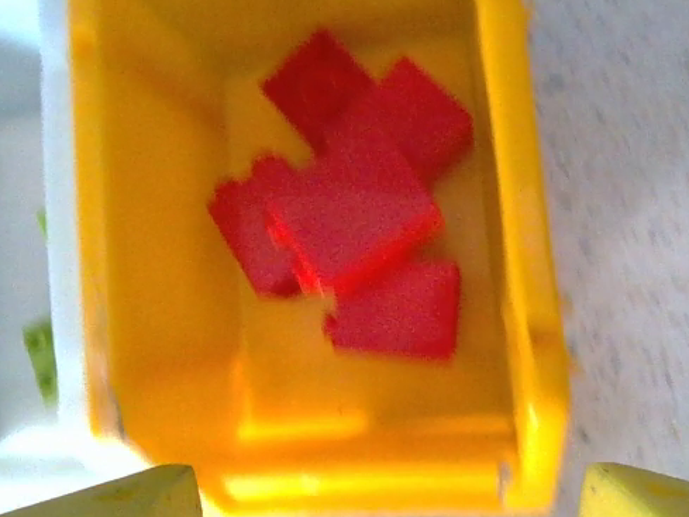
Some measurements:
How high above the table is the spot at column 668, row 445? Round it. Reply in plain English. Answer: It's 0 cm up.
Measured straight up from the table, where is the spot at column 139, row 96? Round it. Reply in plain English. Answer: Its height is 7 cm.
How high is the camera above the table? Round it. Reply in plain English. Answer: The camera is at 21 cm.
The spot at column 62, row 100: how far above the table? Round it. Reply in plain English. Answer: Its height is 8 cm.
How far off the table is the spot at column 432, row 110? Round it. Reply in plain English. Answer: It's 4 cm up.
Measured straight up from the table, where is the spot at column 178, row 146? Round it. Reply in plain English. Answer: It's 5 cm up.
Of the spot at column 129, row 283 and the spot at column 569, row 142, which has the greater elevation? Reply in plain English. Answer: It's the spot at column 129, row 283.
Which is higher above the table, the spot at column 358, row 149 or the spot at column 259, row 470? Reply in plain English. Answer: It's the spot at column 358, row 149.
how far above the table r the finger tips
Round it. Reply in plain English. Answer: The drop is 12 cm.
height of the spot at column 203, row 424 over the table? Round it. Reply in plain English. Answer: It's 4 cm up.
